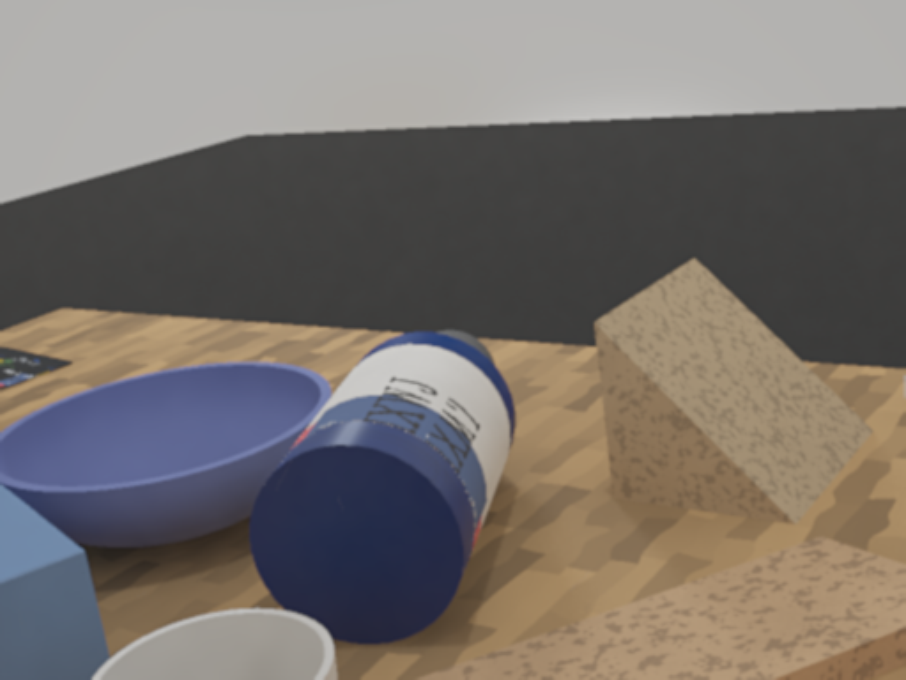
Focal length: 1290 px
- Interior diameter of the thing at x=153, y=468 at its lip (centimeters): 10.2 centimeters
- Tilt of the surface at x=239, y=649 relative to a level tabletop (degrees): 86 deg
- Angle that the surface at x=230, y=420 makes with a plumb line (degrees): 45 deg
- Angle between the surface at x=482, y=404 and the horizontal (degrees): 61 deg
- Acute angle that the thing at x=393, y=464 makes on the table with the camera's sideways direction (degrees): 79 deg
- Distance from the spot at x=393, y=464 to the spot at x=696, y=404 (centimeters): 10.4 centimeters
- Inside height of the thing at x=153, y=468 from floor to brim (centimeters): 2.9 centimeters
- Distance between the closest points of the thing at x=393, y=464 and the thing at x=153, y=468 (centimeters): 0.5 centimeters
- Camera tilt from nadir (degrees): 73 deg
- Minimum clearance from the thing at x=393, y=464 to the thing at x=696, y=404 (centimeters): 2.7 centimeters
